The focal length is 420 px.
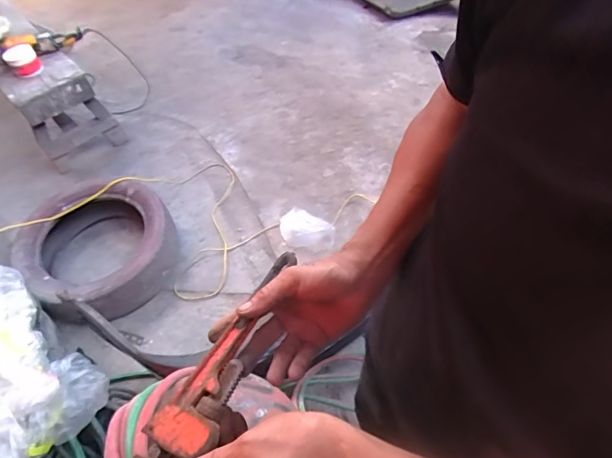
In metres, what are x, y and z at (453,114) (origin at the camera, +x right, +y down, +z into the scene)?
(0.153, -0.119, 0.437)

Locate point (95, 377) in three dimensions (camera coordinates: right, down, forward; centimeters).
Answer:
(-58.4, 41.3, 116.6)

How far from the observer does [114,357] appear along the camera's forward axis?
1.398m

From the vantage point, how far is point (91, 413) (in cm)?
108.1

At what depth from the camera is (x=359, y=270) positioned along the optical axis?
0.411m

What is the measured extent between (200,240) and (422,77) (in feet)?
4.677

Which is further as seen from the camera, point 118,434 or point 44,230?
point 44,230

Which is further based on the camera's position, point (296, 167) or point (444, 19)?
point (444, 19)

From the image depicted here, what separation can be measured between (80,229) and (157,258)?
438 millimetres

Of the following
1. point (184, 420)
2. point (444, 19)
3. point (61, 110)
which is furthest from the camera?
point (444, 19)

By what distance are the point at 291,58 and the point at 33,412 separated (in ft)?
6.535

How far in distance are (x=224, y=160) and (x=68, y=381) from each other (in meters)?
1.057

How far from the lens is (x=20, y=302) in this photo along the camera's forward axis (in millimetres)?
1133

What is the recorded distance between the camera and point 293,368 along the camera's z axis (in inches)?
15.50

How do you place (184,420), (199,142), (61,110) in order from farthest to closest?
1. (199,142)
2. (61,110)
3. (184,420)

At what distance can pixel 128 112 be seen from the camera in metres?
2.067

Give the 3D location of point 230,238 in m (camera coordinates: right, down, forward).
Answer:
(-0.293, 0.037, 1.625)

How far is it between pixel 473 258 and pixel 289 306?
19.9 cm

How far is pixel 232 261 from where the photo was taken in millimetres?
1571

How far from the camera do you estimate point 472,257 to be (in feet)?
0.925

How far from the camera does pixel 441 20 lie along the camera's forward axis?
249.4 centimetres

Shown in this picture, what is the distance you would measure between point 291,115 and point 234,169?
43.0 cm

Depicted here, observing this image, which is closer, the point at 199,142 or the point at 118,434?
the point at 118,434
